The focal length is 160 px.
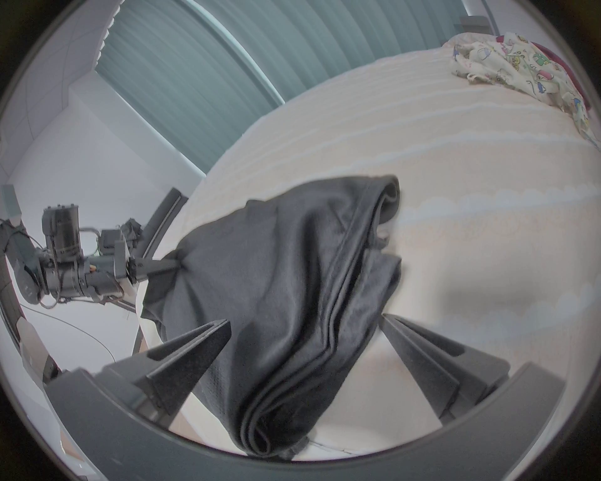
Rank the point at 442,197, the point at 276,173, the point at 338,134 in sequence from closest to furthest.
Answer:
the point at 442,197, the point at 338,134, the point at 276,173

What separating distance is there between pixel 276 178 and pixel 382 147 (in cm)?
15.3

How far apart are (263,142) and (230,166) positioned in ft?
0.498

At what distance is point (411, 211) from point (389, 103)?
234mm

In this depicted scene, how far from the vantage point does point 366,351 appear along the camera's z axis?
71 mm

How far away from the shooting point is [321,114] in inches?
12.60

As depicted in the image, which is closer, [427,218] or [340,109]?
[427,218]

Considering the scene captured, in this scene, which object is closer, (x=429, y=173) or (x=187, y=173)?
(x=429, y=173)

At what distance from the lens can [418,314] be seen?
67mm

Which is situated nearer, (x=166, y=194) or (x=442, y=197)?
(x=442, y=197)

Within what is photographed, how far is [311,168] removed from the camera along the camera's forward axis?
19.8cm

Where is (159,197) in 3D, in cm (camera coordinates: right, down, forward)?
(-178.9, -55.9, 161.8)

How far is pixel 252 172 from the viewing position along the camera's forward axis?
323mm

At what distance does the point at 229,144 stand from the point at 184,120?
0.643 meters

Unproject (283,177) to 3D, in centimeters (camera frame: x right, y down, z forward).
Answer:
(-2.4, -9.3, 22.7)

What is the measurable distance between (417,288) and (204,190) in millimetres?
704

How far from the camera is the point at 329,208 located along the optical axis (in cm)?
10.2

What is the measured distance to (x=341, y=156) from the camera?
0.176 metres

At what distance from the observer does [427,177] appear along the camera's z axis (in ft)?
0.333

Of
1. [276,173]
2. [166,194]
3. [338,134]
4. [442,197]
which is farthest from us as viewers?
[166,194]

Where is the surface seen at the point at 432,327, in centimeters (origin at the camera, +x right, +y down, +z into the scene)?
(6.5, 4.2, 6.0)

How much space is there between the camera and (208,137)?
1.560 metres

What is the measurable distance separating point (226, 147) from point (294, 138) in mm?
1844
